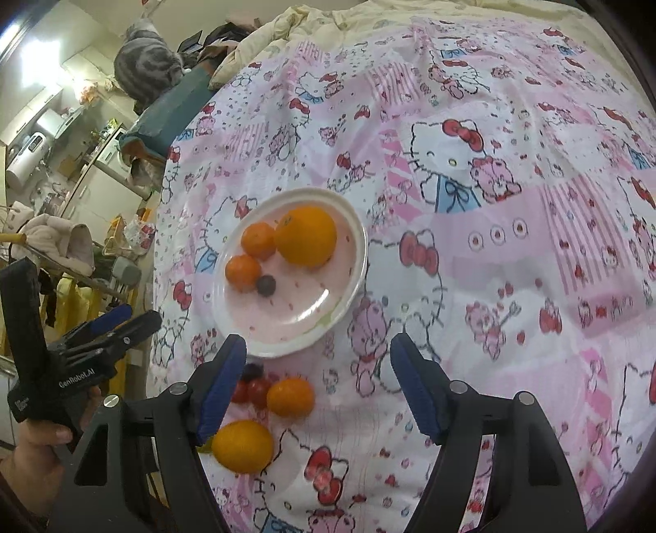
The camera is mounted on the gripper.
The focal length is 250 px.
Q: Tell me the distance from the camera to the small mandarin at pixel (291, 396). [inches]
A: 7.6 inches
Q: Given 5 inches, is point (479, 142) nearer the camera than that?
A: No
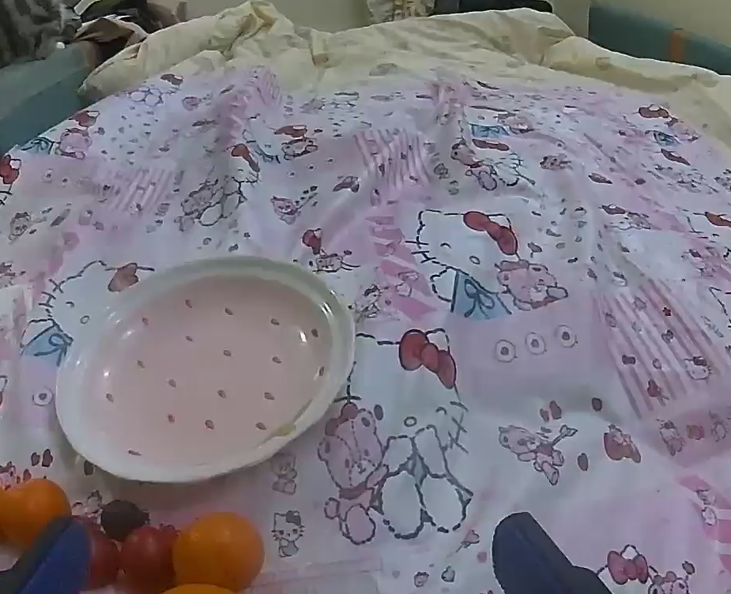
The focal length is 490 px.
Q: Tell me the distance from the camera to point (111, 280). [inches]
A: 15.1 inches
Q: Given 44 inches, is point (491, 146) nearer the camera than that?
A: Yes
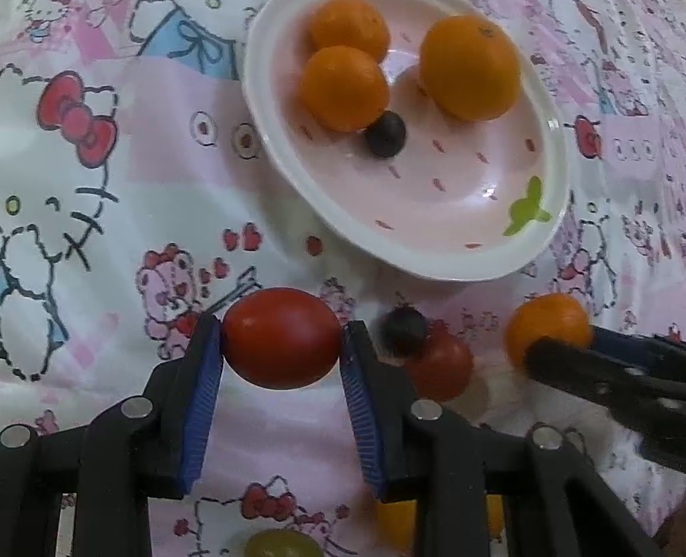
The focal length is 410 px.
Q: Tell me the distance from the camera to point (241, 551). [inches]
A: 5.7 inches
Q: Given 7.1 inches, is the red tomato at pixel (281, 347) nearer the camera than that?
A: Yes
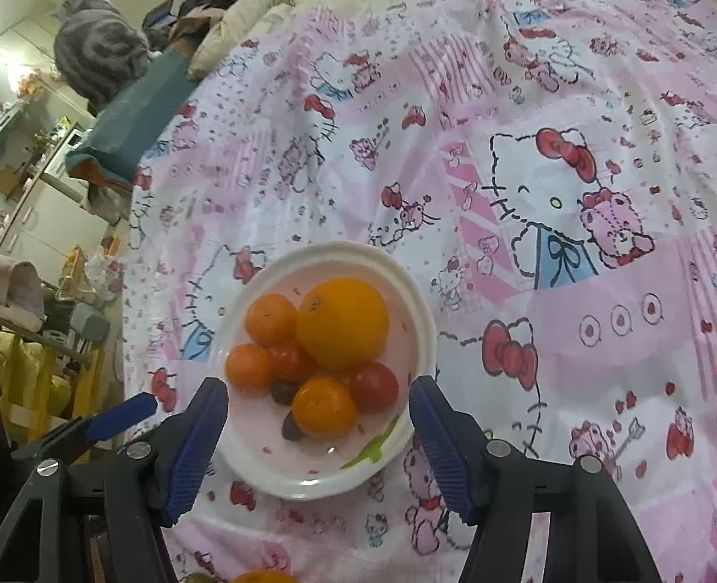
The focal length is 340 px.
Q: Tell me the distance from the camera to point (591, 241). [inches]
A: 7.2 inches
Q: Given 30 inches, is point (324, 132) nearer the camera than that?
A: Yes
